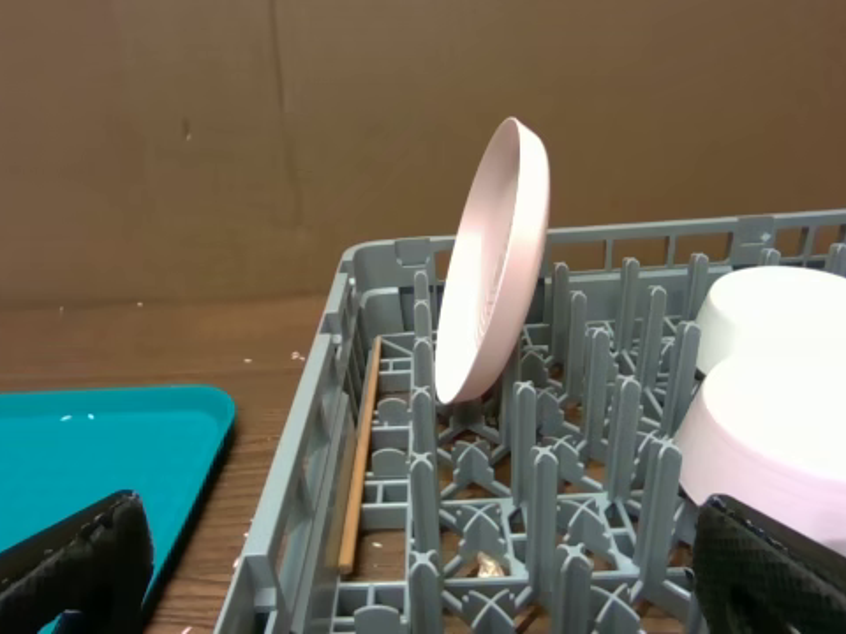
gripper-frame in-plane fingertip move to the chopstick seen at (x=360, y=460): Left: 0.038 meters / down: 0.157 meters.
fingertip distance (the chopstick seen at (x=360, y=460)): 0.266 meters.
